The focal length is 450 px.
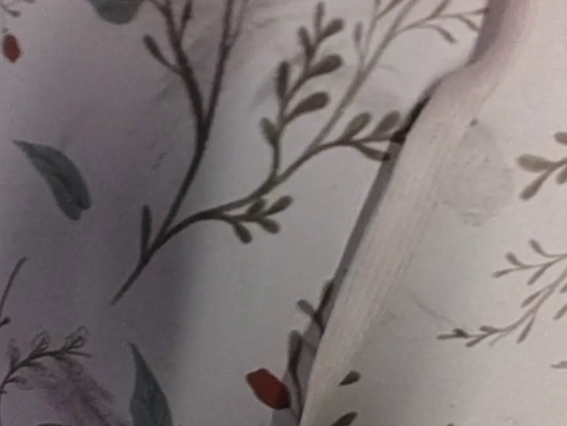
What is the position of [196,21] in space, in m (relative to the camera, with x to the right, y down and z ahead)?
(-0.017, -0.037, 0.081)

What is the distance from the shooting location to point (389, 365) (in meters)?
0.085

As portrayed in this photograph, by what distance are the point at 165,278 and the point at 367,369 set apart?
0.046 meters

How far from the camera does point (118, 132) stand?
0.088 metres

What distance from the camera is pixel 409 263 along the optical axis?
0.081 m

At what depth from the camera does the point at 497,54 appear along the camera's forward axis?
2.80 inches

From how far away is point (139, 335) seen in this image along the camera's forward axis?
0.096m

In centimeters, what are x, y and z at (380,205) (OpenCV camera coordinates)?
(1.8, -0.1, 8.0)

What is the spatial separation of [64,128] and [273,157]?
4.8 cm

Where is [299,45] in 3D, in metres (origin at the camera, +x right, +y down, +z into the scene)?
(0.003, -0.031, 0.078)

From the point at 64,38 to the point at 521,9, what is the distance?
94mm

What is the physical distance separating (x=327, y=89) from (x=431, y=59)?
20 millimetres

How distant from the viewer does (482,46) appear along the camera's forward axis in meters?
0.072

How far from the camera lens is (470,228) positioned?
78 millimetres

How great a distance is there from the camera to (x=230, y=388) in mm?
94

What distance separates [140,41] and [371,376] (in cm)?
8.4

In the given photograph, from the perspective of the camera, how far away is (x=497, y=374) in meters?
0.082

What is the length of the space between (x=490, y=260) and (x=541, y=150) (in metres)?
0.023
